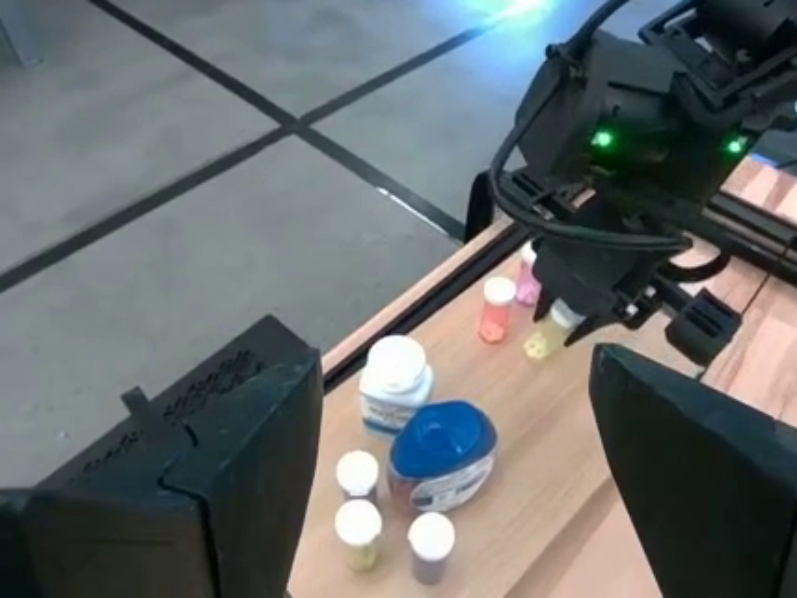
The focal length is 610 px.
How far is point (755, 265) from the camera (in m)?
0.662
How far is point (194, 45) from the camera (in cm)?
273.6
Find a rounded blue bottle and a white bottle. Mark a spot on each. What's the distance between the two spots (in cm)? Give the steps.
Rounded blue bottle: at (442, 449), depth ≈ 36.9 cm
White bottle: at (397, 375), depth ≈ 40.6 cm
Offset in the image plane ≈ 4.8 cm
Depth offset = 40.6 - 36.9 = 3.7 cm
Straight-line distance = √(offset in the image plane² + depth offset²) = √(4.8² + 3.7²) = 6.1 cm
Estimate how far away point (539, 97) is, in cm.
32.9
